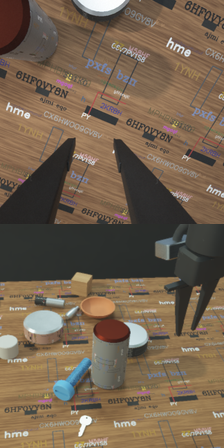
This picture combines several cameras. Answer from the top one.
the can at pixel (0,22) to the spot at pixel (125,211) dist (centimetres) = 33.9
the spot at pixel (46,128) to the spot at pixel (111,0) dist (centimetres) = 20.0
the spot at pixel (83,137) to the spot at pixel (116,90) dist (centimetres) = 9.3
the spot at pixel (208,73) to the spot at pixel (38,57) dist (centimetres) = 24.6
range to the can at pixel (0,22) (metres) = 0.121
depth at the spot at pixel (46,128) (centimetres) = 26.9
